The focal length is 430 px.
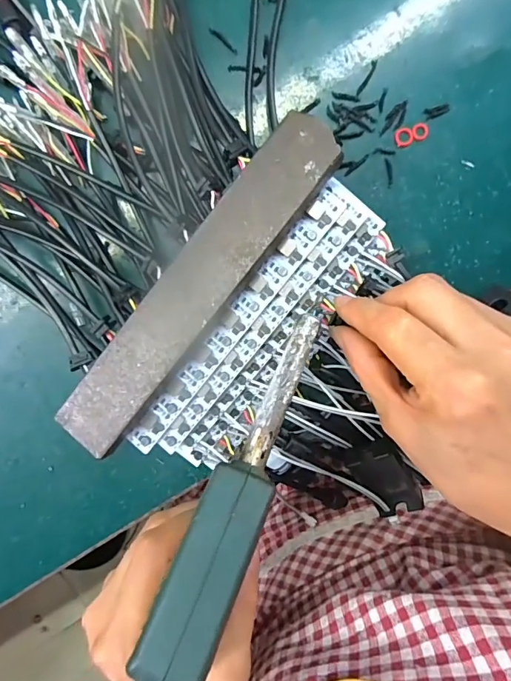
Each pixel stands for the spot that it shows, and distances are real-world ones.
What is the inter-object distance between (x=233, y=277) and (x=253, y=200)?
0.039 meters

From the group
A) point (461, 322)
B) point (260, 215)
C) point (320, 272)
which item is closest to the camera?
point (461, 322)

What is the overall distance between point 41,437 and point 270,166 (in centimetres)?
22.0

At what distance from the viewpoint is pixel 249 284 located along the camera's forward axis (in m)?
0.234

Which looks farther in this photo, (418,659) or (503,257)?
(503,257)

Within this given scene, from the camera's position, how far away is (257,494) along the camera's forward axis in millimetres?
176

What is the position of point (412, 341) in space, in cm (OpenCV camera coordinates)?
(6.7, 0.0, 18.4)

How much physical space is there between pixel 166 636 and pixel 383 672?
105 mm

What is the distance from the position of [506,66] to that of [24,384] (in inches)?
13.60

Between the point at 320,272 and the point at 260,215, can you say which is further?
the point at 320,272

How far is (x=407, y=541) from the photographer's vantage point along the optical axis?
0.297m

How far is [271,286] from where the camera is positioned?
235 millimetres

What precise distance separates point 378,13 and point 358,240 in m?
0.130

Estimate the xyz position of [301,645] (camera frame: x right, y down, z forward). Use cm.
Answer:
(2.4, 16.3, 23.1)

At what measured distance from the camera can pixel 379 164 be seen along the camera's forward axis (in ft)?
0.845

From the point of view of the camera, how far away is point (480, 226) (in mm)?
261

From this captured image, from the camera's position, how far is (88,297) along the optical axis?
0.261m

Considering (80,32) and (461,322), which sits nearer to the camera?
(461,322)

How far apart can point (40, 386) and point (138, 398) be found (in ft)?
0.307

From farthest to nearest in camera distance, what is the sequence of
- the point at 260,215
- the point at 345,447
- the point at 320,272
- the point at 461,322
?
the point at 345,447 → the point at 320,272 → the point at 260,215 → the point at 461,322

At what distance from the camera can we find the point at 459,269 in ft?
0.868

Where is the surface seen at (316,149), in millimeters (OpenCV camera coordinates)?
(29, -92, 209)

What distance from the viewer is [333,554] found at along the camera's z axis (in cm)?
31.1
